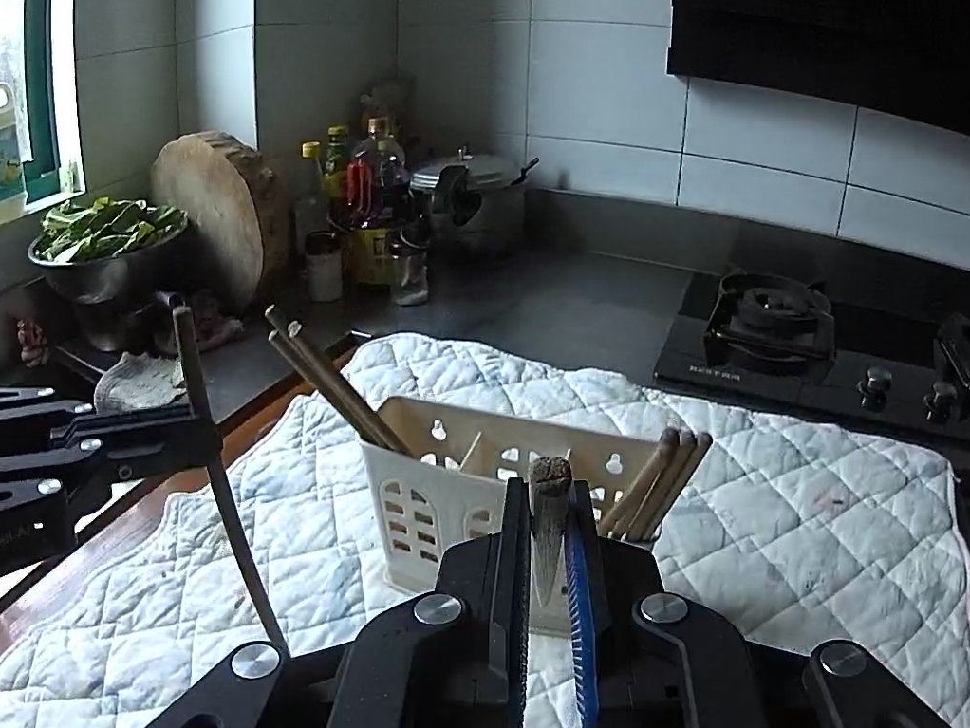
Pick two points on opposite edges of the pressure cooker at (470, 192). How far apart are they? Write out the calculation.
True size ≈ 19.0 cm
Edges: (459, 254), (477, 154)
Apparent size = sqrt((477 - 459)^2 + (254 - 154)^2) = 102 px
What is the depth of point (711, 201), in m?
1.074
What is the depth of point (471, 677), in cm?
6.6
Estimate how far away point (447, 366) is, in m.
0.703
